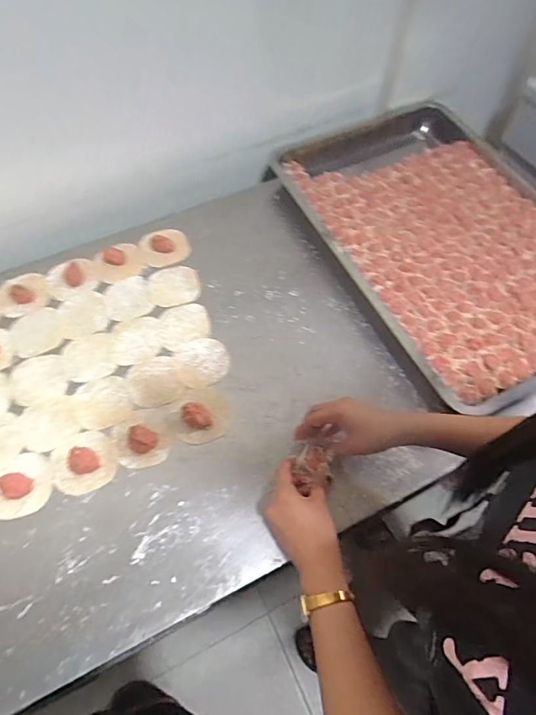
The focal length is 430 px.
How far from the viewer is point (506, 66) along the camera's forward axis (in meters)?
0.898

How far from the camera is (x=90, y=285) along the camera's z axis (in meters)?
0.700

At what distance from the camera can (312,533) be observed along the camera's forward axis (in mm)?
451

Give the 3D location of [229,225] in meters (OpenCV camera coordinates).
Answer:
(-0.068, -0.230, 0.749)

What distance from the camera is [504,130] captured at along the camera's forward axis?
86.0cm

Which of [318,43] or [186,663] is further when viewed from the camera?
[186,663]

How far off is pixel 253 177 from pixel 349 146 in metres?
0.204

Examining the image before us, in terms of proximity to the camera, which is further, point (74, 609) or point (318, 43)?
point (318, 43)

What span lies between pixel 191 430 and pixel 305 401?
16.1 cm

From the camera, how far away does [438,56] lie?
2.844ft

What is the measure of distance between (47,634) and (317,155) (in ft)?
2.741

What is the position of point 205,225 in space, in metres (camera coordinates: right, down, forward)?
(-0.110, -0.231, 0.751)

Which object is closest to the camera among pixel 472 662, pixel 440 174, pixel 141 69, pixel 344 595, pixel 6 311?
pixel 472 662

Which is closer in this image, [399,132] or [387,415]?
[387,415]

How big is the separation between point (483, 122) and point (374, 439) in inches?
37.25

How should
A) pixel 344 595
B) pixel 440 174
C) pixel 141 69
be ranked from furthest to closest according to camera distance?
pixel 440 174
pixel 141 69
pixel 344 595

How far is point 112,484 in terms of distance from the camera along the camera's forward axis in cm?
54.8

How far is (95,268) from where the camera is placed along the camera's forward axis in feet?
2.353

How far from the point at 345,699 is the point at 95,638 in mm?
285

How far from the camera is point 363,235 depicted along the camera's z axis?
69.6 cm

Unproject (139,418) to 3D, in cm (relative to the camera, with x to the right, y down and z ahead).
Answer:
(-17.7, 8.3, 58.9)

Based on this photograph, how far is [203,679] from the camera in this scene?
42.22 inches

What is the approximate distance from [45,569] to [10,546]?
55 mm
